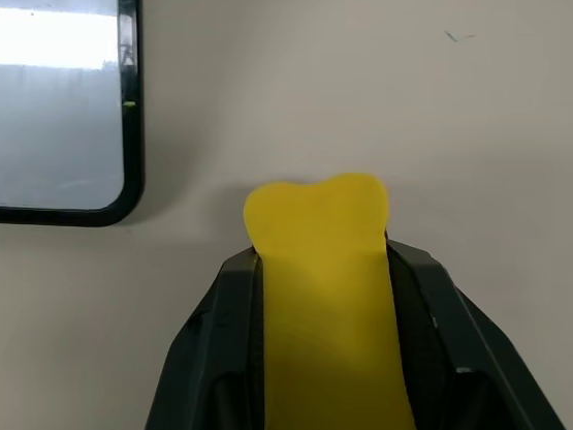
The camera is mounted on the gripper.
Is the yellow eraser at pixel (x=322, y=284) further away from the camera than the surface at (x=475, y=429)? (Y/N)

Y.

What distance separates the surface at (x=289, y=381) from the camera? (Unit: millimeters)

79 millimeters.

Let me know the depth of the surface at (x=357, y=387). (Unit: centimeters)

Depth: 7.7 centimeters.

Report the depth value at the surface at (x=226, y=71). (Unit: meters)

Approximately 0.102 meters.

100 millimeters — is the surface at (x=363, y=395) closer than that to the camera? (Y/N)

Y.

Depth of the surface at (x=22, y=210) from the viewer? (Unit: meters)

0.091 meters from the camera.

